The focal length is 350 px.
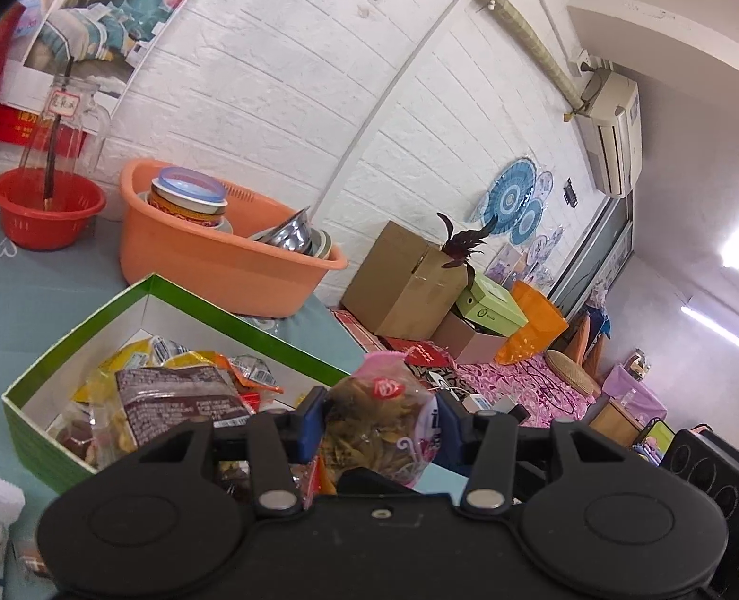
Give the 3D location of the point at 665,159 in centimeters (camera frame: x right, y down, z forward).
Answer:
(150.8, -75.1, 121.6)

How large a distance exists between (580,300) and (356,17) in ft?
9.102

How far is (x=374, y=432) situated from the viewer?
0.133 metres

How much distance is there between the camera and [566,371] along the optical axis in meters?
1.643

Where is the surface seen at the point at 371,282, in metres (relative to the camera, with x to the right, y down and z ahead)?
(0.005, -0.043, 0.865)

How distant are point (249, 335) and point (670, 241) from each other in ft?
9.963

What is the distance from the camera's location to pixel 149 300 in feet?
0.979

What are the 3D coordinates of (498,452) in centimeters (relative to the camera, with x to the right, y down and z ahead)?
(3.0, 3.6, 7.3)

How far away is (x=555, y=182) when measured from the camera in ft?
4.095

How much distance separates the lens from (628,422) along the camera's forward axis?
6.019 ft

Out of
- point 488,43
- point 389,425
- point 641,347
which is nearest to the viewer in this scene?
point 389,425

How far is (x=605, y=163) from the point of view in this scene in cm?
123.8

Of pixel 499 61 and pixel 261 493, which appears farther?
pixel 499 61

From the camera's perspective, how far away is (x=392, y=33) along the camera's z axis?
0.541 meters

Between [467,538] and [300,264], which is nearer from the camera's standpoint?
[467,538]

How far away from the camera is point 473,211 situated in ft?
3.405

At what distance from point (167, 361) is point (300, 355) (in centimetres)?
12.9

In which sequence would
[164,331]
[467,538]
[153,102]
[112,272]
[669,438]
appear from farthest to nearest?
1. [669,438]
2. [153,102]
3. [112,272]
4. [164,331]
5. [467,538]

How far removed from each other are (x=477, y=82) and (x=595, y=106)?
0.623 m

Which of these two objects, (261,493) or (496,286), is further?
(496,286)

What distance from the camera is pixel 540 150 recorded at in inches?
41.57

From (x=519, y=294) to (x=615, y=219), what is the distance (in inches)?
62.20

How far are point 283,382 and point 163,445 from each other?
0.268 meters
